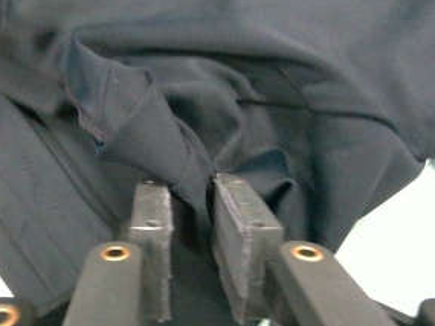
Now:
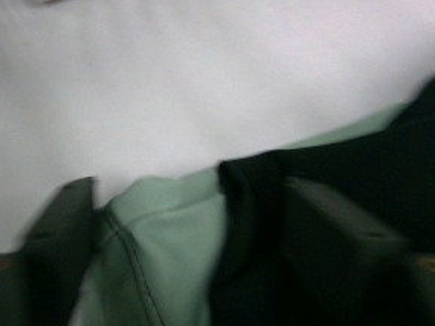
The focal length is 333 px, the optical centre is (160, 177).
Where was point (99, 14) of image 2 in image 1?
out of view
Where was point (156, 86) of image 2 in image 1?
out of view
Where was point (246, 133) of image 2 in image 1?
out of view
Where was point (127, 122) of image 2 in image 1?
out of view
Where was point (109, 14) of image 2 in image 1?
out of view
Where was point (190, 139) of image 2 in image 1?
out of view
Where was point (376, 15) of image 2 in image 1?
out of view
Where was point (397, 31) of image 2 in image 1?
out of view
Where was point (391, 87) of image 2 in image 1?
out of view
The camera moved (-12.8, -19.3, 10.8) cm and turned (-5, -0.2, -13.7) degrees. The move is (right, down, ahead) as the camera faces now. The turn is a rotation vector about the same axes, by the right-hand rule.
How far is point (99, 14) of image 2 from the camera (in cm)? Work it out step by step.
Same point in image 1: out of view, so can't triangulate
Estimated depth ≈ 14.8 cm
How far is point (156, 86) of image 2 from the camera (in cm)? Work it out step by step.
Same point in image 1: out of view, so can't triangulate
Estimated depth ≈ 13.4 cm
